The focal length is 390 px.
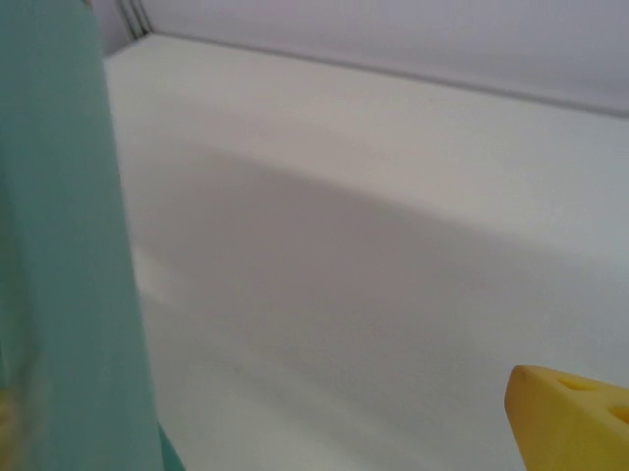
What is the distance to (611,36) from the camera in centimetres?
40.0

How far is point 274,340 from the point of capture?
27.4cm

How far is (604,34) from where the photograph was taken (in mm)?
402

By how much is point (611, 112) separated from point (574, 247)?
199mm

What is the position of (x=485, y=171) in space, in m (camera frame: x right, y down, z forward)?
(0.157, -0.059, 0.356)

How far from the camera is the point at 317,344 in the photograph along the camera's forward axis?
0.878 feet

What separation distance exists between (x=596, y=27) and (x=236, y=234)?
16.95 inches

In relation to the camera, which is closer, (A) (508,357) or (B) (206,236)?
(A) (508,357)

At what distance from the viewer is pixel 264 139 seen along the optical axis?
1.416 feet

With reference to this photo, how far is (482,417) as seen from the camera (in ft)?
0.739

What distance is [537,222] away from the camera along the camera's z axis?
31.1 cm

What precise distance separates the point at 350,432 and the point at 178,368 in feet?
0.415

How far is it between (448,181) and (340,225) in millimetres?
110

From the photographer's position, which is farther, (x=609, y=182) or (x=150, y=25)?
(x=150, y=25)

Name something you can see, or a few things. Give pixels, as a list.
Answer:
- blurred teal panel (59, 245)

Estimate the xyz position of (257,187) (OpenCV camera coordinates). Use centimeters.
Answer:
(-5.8, -4.7, 38.1)

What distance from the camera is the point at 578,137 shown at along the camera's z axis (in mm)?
367

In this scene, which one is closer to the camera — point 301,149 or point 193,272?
point 193,272
